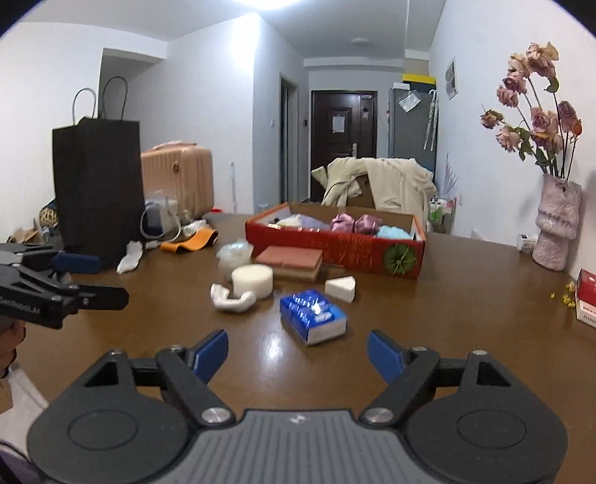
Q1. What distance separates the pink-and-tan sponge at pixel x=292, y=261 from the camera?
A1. About 44.2 cm.

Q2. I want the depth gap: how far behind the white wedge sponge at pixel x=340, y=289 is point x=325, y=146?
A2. About 421.4 cm.

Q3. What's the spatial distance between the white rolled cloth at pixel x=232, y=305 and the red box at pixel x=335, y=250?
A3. About 20.9 cm.

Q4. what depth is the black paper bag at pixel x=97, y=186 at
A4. About 43.1 cm.

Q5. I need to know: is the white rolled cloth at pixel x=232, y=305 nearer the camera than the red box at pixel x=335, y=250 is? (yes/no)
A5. Yes.

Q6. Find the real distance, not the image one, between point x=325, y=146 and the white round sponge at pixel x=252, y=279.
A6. About 479.4 cm.

